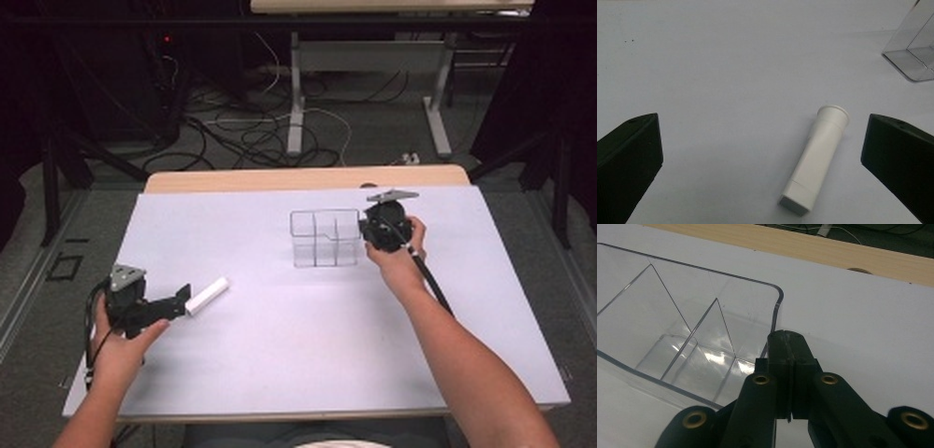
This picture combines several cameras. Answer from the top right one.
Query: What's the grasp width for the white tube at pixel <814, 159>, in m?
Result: approximately 0.019 metres
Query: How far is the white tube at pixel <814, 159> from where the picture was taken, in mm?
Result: approximately 154 millimetres
